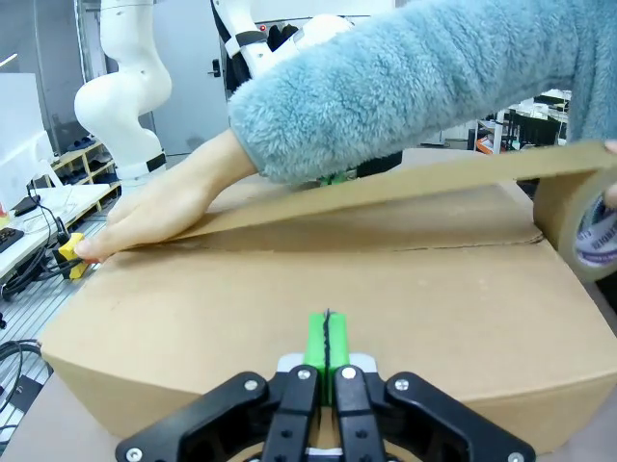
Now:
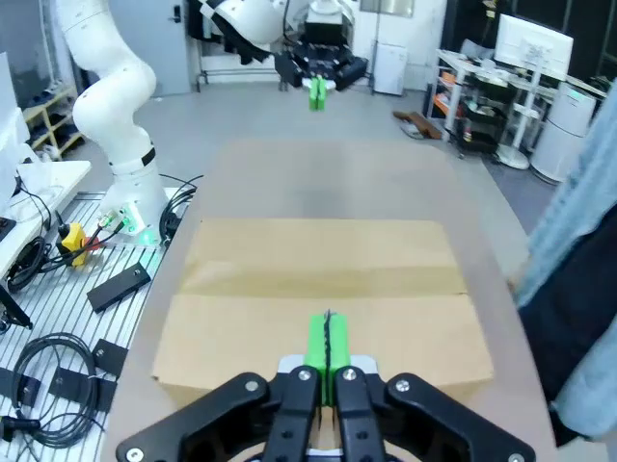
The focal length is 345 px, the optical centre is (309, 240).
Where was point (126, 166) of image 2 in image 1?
[130, 169]
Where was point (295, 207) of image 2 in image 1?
hidden
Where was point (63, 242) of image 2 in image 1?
[60, 249]
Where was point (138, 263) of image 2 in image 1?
hidden
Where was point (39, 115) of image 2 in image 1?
[78, 160]
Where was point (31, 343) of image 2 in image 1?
[2, 346]
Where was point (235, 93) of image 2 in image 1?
hidden
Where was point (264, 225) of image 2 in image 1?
[254, 189]
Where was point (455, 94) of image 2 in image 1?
[497, 135]
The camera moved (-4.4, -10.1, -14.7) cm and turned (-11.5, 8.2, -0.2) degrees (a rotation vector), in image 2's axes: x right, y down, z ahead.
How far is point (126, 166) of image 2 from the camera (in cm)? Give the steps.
Same point in image 1: (130, 169)
Lens distortion: too large to triangulate
Depth ≈ 68.9 cm
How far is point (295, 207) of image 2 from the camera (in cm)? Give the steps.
Same point in image 1: hidden, so can't triangulate
Depth ≈ 66.8 cm
